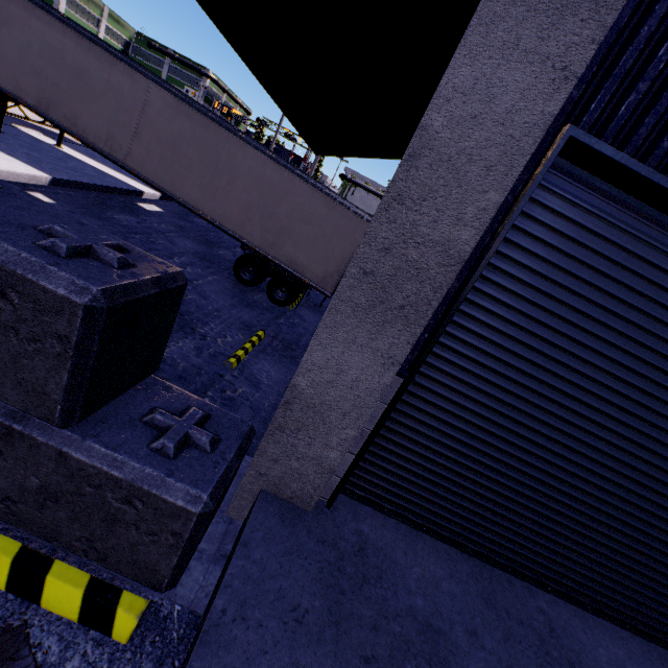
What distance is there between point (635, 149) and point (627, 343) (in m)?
1.43

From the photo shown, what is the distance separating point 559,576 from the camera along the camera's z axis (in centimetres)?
345

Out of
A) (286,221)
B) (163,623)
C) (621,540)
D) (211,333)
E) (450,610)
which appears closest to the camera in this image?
(163,623)

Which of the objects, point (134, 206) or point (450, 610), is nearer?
point (450, 610)

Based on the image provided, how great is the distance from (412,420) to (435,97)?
2.46m

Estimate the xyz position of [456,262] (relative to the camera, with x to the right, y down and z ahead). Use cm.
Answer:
(83, -48, 227)

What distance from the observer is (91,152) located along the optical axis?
1479cm

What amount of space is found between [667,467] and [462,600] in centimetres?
216

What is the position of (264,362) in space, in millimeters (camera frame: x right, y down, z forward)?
(-1591, 658, 7656)

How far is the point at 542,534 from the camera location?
332 cm

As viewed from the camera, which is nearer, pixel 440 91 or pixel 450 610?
pixel 440 91

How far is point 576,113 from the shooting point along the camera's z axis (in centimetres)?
210

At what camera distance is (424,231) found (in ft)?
7.30

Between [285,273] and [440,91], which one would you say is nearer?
[440,91]

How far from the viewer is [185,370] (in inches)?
236

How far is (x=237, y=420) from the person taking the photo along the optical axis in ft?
9.57

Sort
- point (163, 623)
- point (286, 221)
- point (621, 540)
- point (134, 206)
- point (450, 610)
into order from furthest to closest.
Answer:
point (134, 206) → point (286, 221) → point (621, 540) → point (450, 610) → point (163, 623)

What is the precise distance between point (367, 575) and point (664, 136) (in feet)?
12.3

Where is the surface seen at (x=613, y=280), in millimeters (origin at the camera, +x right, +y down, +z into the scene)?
(2126, -409, 2543)

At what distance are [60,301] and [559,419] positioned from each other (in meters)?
3.73

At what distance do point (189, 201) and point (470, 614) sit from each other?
11580mm

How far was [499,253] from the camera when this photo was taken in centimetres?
257

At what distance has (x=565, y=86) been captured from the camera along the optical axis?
6.28 feet
